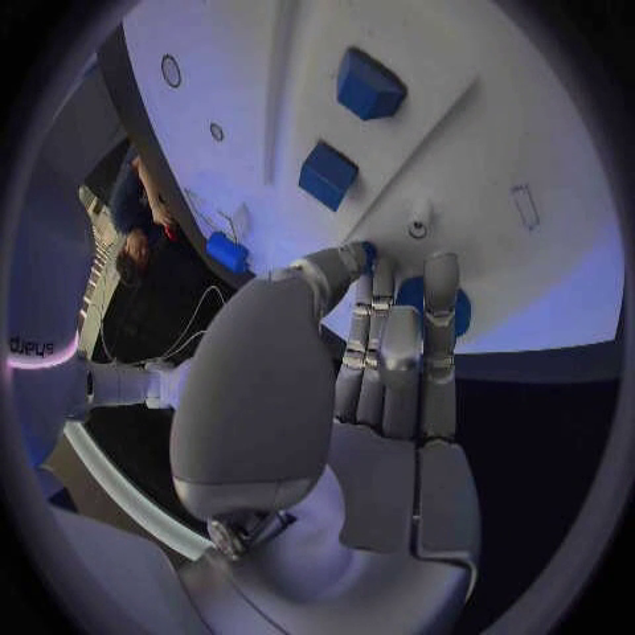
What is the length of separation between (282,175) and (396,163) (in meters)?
0.07

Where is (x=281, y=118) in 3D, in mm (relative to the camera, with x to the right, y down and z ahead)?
(-20, -84, 72)

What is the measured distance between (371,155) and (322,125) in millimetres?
24

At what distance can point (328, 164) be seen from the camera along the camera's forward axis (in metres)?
0.07

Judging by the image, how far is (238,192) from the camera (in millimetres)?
136

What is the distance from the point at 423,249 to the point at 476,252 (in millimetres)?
32

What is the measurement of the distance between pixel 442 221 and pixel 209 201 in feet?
0.63

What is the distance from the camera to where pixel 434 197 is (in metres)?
0.07

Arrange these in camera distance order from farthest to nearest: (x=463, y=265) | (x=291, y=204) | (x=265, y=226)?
(x=265, y=226)
(x=291, y=204)
(x=463, y=265)

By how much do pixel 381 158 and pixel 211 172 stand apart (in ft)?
0.47

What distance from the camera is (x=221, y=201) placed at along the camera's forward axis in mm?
152

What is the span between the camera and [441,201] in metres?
0.07

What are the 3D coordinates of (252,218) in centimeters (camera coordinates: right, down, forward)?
(-7.0, -8.2, 16.8)

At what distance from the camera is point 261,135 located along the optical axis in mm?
77

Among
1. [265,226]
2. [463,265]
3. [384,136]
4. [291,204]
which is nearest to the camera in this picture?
[384,136]

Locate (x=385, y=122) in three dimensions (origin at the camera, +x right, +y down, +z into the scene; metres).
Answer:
(0.025, -0.059, 0.050)

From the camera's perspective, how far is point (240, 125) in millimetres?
75

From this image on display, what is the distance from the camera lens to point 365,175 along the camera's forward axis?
7.3 centimetres

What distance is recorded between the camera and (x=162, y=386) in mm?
345

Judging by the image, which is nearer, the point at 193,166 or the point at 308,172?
the point at 308,172

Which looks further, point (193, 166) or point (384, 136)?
point (193, 166)

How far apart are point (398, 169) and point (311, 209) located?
68mm

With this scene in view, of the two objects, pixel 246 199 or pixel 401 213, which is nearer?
pixel 401 213
